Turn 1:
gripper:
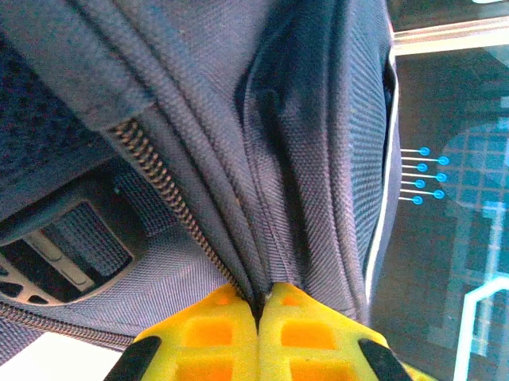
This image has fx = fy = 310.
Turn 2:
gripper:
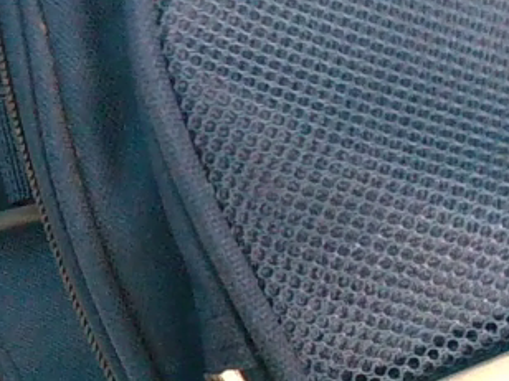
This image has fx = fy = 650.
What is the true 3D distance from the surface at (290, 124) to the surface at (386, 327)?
1.4 inches
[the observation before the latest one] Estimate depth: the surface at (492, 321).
23.2 inches
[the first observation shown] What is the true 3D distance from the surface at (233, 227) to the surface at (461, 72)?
31.0 inches
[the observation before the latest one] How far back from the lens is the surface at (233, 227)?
3.3 inches
